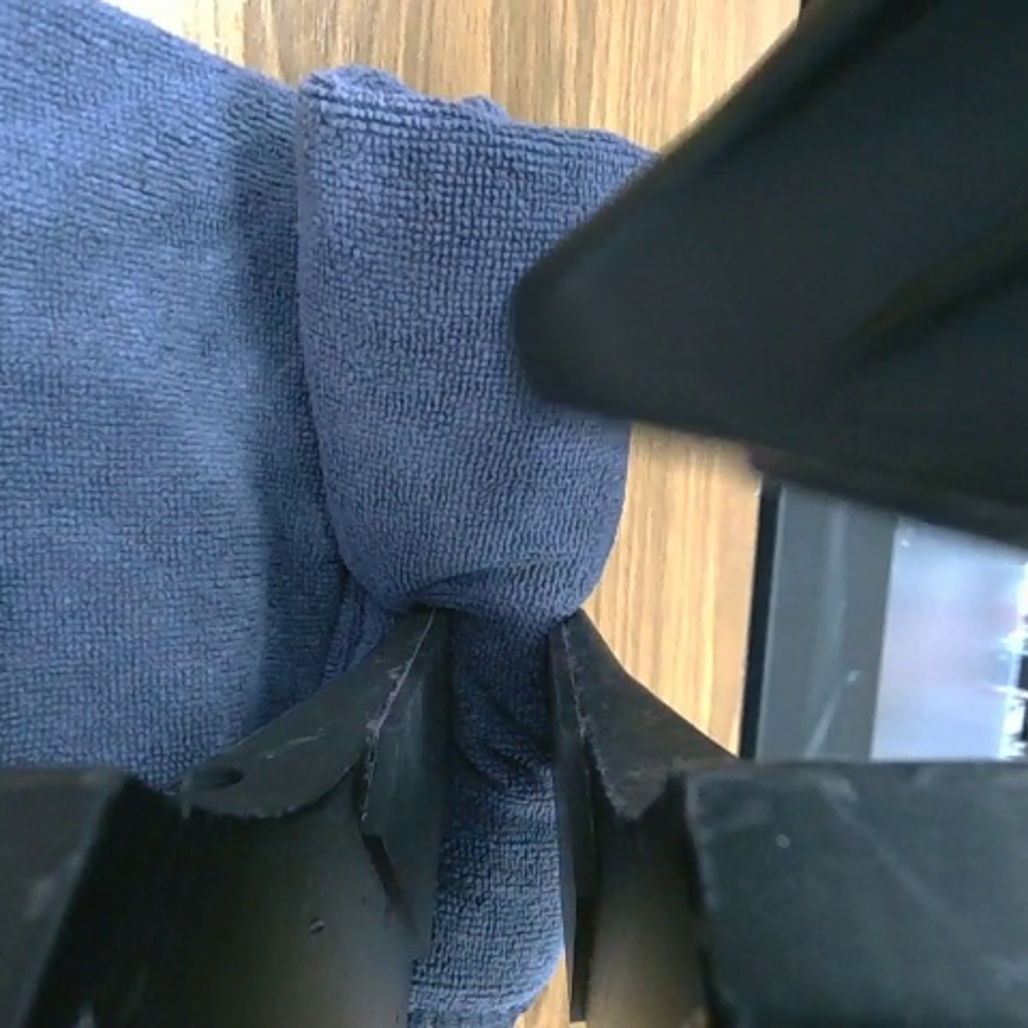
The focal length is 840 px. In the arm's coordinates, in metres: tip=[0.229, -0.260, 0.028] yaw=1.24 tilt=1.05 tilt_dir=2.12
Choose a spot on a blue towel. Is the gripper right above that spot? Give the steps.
Blue towel: pixel (189, 412)
Spot straight below the gripper: (421, 598)
Gap right in the picture: about -0.046 m
Gap up in the picture: about 0.037 m
Picture right, in the arm's axes = (cos(yaw), sin(yaw)) = (cos(1.24), sin(1.24)) = (0.325, 0.946)
Picture up, in the arm's axes = (-sin(yaw), cos(yaw)) = (-0.946, 0.325)
Move = gap right * picture right + gap up * picture up = -0.046 * (0.325, 0.946) + 0.037 * (-0.946, 0.325) = (-0.050, -0.031) m
New position = tip + move = (0.229, -0.260) + (-0.050, -0.031) = (0.179, -0.291) m
Distance to move = sqrt((-0.050)^2 + (-0.031)^2) = 0.059 m
Lined up (within 0.02 m)? 0.059 >= 0.02, so no
